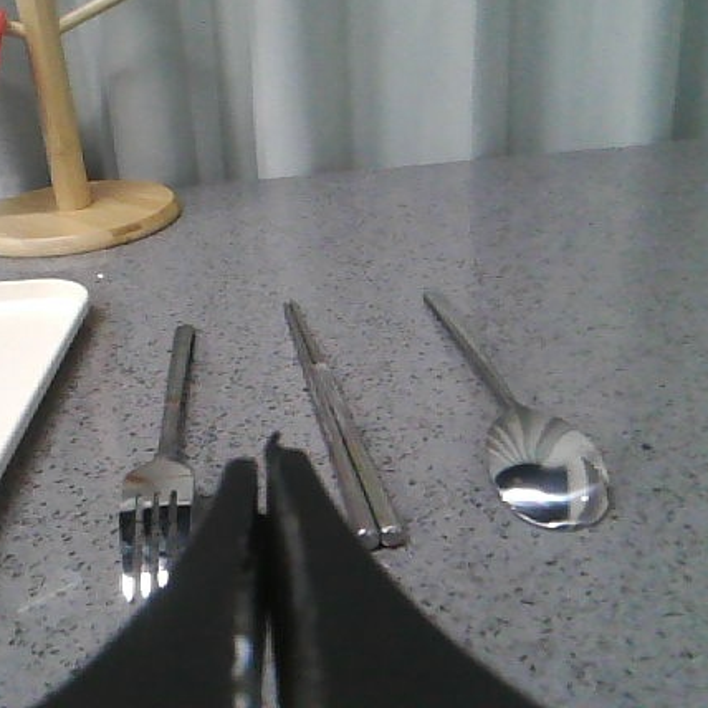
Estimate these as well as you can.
Q1. Would the spoon at (546,467) need to be nudged right or left to be horizontally centred in the image?
A1. Left.

Q2. Tell me if the silver fork at (156,488) is on the left or right side of the fingertips as seen in the image.
A2. Left.

